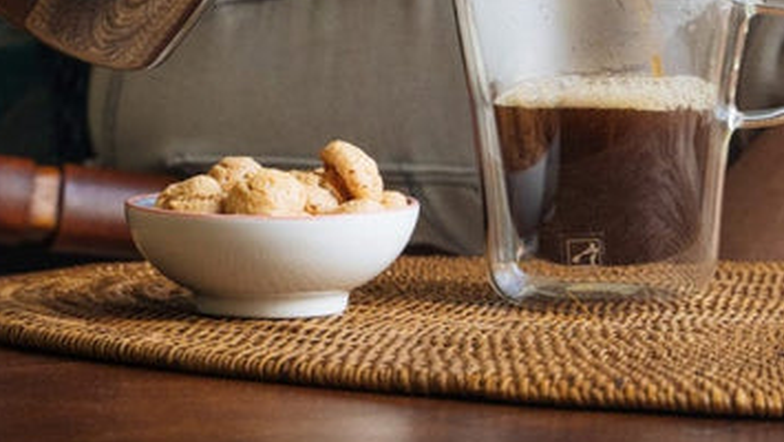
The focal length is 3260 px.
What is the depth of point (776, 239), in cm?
113.0
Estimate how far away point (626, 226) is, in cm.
94.0
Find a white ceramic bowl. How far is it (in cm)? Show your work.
Location: (268, 255)
Opposite edges: (135, 246), (396, 257)
Apparent span = sqrt((396 - 135)^2 + (257 - 246)^2) = 261 px
Actual span ≈ 7.4 cm
Depth = focal length * actual span / apparent span = 3260 * 7.4 / 261 = 92.4 cm
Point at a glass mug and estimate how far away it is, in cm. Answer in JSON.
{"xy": [608, 74], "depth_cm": 92.6}
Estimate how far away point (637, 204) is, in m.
0.937
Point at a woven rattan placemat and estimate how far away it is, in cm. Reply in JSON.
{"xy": [696, 345], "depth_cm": 86.9}
